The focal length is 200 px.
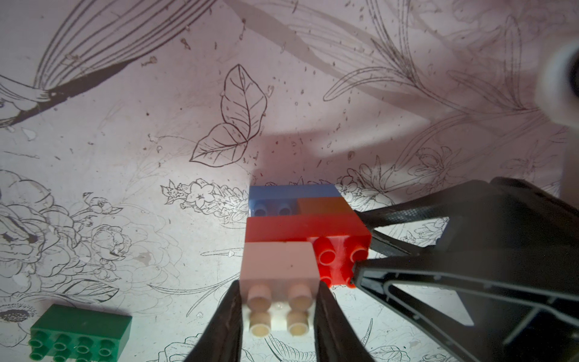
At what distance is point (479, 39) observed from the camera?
0.126 metres

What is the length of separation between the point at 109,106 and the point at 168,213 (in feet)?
0.244

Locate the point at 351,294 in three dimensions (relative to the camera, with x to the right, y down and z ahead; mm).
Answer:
(71, 109, 201)

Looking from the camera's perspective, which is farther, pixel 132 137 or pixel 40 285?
pixel 40 285

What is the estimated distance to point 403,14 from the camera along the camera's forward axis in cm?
11.7

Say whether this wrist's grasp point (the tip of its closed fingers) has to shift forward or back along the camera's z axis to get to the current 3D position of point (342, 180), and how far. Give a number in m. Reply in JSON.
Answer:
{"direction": "forward", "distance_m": 0.059}

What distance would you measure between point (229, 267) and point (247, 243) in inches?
3.81

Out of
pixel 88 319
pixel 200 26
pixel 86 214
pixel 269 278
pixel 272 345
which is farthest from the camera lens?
pixel 272 345

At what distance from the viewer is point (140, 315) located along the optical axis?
187mm

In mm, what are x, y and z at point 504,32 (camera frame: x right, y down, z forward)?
(140, -85, 126)

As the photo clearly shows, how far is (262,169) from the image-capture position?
0.145 m

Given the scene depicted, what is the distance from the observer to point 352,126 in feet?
0.457

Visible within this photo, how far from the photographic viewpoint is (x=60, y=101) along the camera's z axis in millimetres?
118

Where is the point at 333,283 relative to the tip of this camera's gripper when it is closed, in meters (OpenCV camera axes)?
(0.028, 0.002, 0.012)

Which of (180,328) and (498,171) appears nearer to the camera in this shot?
(498,171)

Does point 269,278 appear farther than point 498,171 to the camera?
No

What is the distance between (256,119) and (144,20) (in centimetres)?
7.5

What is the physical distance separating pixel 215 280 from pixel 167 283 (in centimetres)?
4.1

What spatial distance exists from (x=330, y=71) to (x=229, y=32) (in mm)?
62

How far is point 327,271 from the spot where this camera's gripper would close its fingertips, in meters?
0.027

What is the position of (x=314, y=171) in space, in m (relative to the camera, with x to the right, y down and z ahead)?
(0.025, -0.005, 0.149)

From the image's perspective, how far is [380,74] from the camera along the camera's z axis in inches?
5.06

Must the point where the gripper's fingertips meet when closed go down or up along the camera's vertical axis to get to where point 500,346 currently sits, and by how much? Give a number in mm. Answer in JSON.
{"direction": "down", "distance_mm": 18}

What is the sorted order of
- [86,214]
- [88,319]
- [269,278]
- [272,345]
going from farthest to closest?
[272,345]
[88,319]
[86,214]
[269,278]

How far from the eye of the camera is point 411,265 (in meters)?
0.090

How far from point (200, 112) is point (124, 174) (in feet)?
0.219

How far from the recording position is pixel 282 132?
136 millimetres
